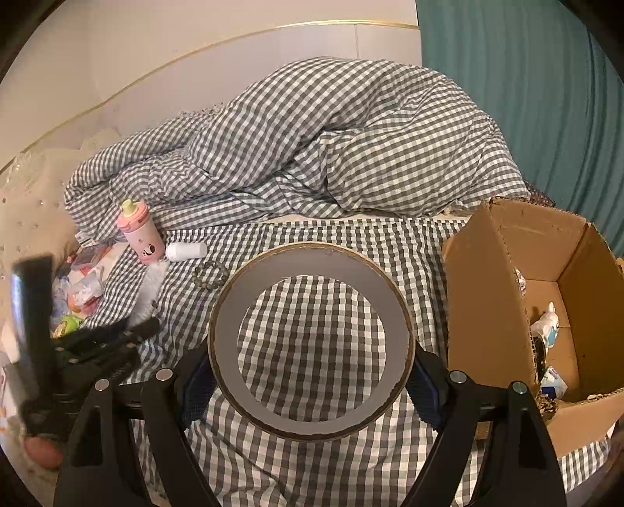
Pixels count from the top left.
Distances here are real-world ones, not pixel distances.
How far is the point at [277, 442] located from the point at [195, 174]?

495 mm

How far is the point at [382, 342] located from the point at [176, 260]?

422 mm

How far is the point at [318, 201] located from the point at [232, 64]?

1041 mm

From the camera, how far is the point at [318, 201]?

514 mm

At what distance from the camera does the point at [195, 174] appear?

443 mm

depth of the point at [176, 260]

451 mm

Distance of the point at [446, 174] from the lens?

387 mm

